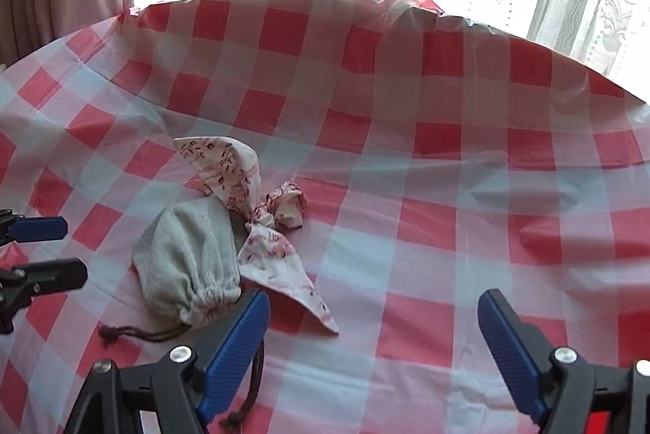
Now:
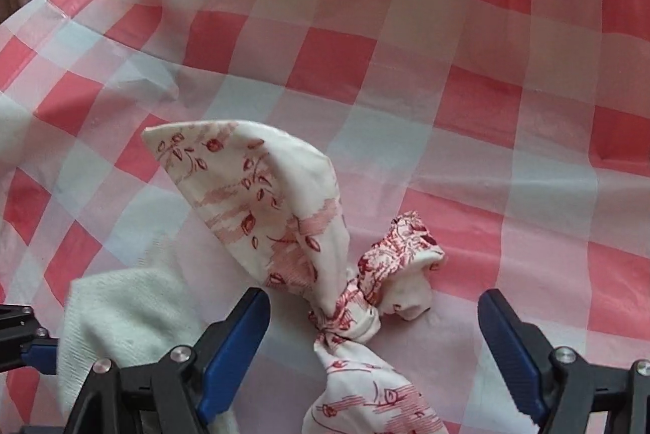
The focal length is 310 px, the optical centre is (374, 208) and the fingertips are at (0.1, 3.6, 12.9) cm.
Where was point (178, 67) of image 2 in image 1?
[164, 110]
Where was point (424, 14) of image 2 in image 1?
[312, 79]
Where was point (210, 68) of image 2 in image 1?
[186, 112]
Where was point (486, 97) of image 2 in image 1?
[348, 126]
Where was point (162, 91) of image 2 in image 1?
[154, 125]
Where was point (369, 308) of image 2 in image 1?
[269, 212]
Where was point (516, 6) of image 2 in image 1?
[365, 70]
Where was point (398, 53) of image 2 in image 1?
[297, 104]
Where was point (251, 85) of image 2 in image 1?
[212, 125]
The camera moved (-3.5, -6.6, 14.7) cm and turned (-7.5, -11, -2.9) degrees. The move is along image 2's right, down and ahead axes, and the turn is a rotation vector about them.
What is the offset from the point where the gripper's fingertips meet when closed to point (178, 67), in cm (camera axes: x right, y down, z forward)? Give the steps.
In image 1: (164, 110)
Lens distortion: too large to triangulate
Estimated depth ≈ 21.5 cm
Right of the camera ≈ -17.5 cm
Down from the camera ≈ -12.6 cm
From the fingertips = (right, down, depth) - fingertips = (-17.5, -12.6, 21.5) - (0.1, 3.6, 12.9) = (-17.6, -16.2, 8.6) cm
Is that point where the fingertips would close? no
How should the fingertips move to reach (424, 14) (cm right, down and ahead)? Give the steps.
In image 1: (312, 79)
Lens distortion: too large to triangulate
Estimated depth ≈ 18.6 cm
Right of the camera ≈ 3.5 cm
Down from the camera ≈ -13.7 cm
From the fingertips = (right, down, depth) - fingertips = (3.5, -13.7, 18.6) - (0.1, 3.6, 12.9) = (3.4, -17.3, 5.7) cm
Is that point where the fingertips would close? no
